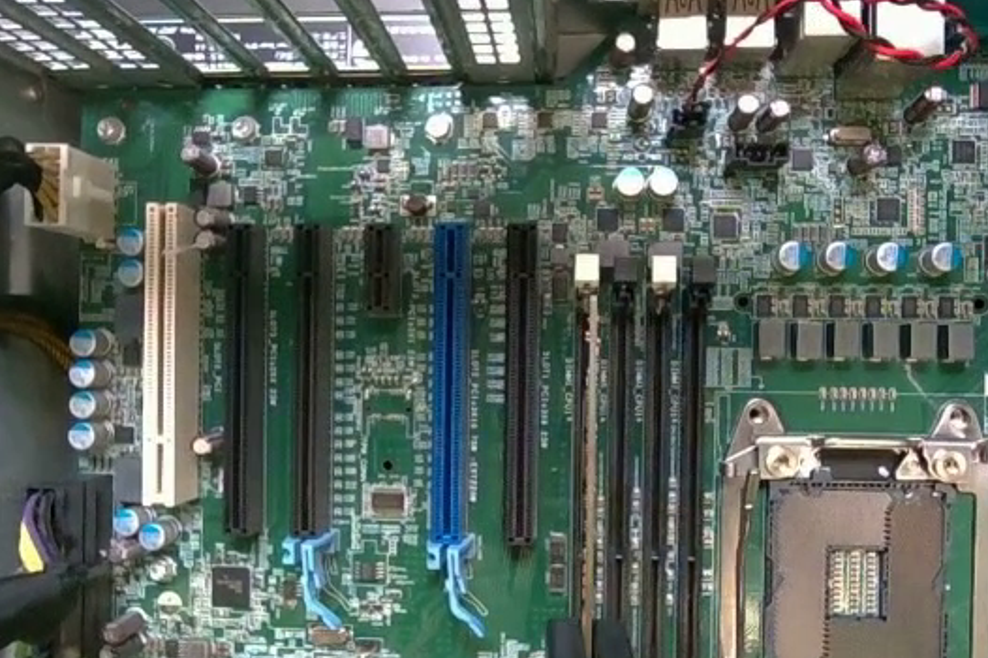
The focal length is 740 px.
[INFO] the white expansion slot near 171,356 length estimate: 8.5 centimetres
